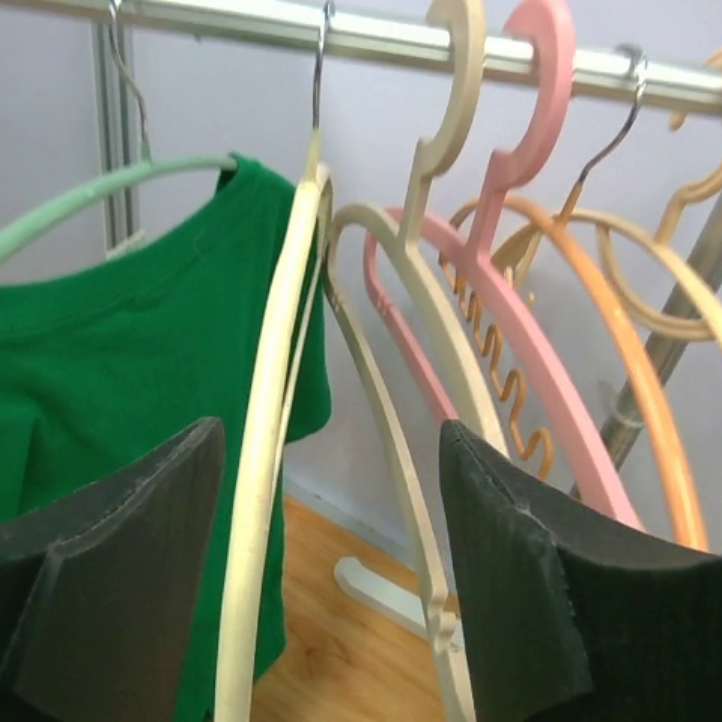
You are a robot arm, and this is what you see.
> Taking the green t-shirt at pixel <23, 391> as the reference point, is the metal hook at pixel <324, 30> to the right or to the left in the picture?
right
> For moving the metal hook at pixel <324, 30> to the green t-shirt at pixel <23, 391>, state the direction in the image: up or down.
down
